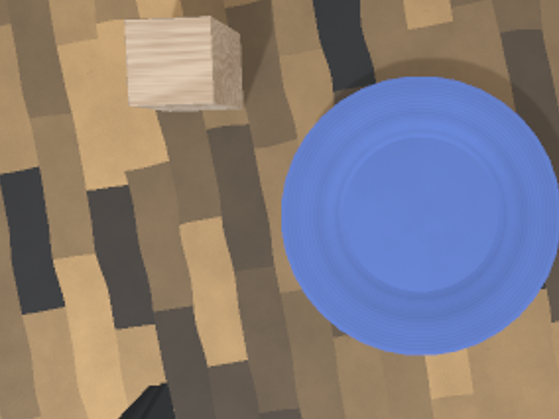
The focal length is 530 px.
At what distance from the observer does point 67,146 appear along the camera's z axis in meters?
0.450

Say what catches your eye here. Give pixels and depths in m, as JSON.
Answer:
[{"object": "plate", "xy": [420, 215], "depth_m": 0.378}, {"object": "cube", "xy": [184, 63], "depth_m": 0.359}]

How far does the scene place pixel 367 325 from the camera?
38.9cm

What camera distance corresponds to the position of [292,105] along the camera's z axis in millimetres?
399

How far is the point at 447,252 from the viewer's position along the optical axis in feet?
1.233

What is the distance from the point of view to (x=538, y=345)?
14.52 inches

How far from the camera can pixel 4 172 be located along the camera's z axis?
1.526ft

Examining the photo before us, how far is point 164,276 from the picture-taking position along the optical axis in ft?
1.447

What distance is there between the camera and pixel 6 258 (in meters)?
0.473
